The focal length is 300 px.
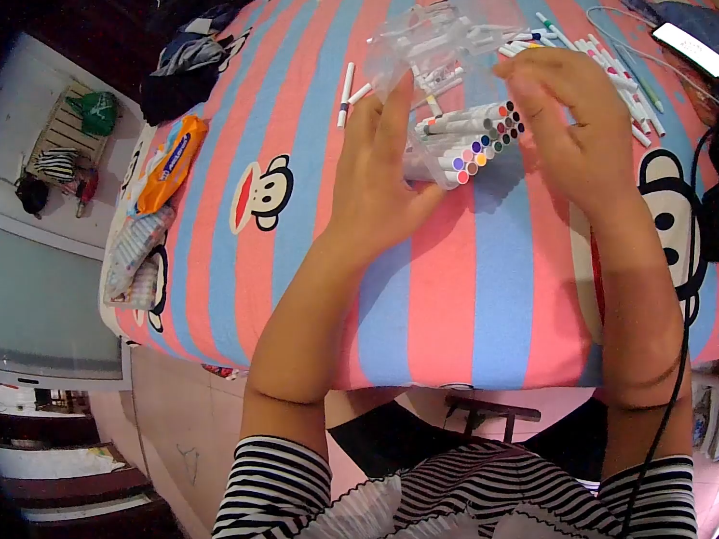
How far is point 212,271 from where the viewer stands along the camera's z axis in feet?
1.255

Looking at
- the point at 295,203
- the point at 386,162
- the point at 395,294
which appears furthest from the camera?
the point at 295,203

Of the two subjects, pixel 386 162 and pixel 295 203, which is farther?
pixel 295 203

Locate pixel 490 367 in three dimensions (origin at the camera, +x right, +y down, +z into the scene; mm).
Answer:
(123, 94, 253)

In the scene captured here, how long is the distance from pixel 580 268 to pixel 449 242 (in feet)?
0.419

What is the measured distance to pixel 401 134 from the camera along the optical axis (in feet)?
0.546

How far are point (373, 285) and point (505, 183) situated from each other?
0.165m

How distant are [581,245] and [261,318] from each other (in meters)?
0.364

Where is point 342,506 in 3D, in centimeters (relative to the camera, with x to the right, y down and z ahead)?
(-2.2, 19.3, 18.7)

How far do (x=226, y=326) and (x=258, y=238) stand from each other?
0.422 feet

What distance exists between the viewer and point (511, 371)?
9.64 inches

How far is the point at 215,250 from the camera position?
0.386 metres

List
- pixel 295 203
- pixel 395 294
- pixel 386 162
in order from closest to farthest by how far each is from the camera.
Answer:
pixel 386 162 → pixel 395 294 → pixel 295 203

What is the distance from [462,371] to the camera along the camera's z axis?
267 mm

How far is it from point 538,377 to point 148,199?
613 mm

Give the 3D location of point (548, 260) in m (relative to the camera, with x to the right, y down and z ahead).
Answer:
(0.166, -0.009, 0.225)

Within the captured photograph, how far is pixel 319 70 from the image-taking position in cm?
39.8

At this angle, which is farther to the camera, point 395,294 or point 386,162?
point 395,294

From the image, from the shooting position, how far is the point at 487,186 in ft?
0.842

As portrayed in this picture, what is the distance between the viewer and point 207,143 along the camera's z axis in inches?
18.42

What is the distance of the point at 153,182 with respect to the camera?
0.412m

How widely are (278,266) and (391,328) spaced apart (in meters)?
0.156
